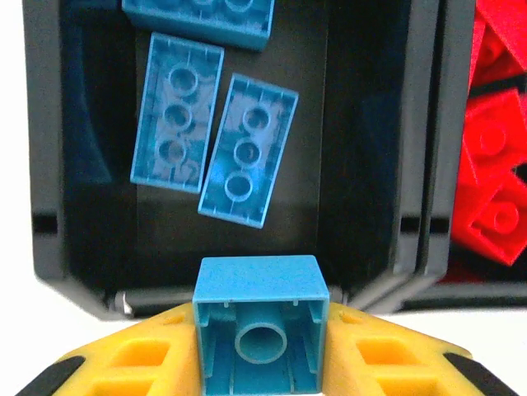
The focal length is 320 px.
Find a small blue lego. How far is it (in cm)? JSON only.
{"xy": [260, 285], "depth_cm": 7.4}
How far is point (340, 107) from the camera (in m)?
0.151
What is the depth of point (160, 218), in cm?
17.1
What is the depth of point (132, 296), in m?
0.132
